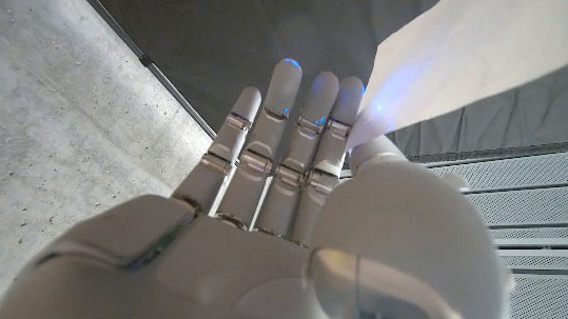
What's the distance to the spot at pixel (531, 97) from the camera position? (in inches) 20.8
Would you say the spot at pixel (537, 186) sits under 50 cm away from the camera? No.
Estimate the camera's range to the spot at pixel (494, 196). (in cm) 115.6
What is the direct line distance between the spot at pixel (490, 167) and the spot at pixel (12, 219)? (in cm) 174.9
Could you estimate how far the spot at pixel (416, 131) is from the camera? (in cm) 66.2
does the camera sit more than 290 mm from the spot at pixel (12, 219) Yes.
